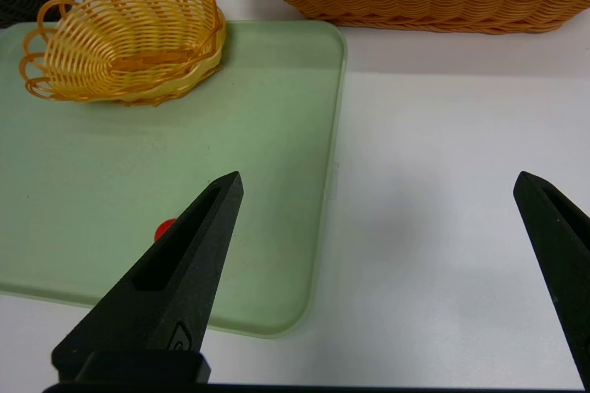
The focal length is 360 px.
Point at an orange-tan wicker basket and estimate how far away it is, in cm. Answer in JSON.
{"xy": [495, 17], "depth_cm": 27.0}
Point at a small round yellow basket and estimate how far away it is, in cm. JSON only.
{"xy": [133, 49], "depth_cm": 33.1}
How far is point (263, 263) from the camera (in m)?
0.28
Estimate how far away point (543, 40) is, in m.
0.29
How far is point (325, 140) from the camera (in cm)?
29.6
